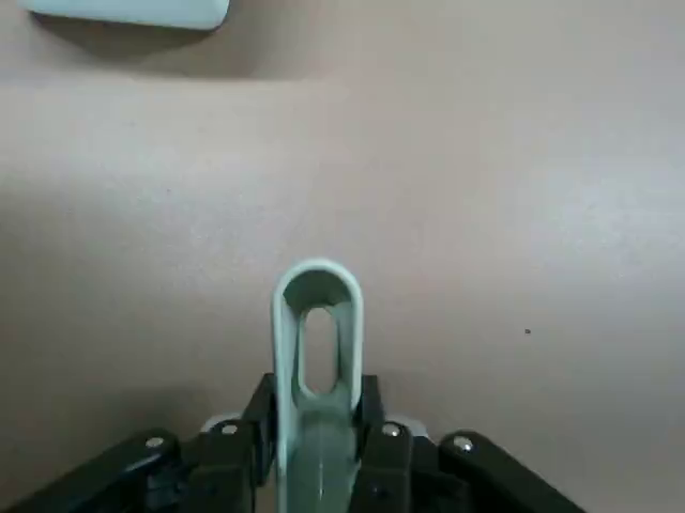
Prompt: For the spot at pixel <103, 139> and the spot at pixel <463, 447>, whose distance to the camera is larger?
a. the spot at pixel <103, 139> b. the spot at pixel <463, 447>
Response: a

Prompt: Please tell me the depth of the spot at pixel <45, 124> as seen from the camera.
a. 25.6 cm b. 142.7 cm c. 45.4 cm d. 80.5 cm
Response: a

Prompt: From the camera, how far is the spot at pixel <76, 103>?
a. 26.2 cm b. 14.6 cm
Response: a

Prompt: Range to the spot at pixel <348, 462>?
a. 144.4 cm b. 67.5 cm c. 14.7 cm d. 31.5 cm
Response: c

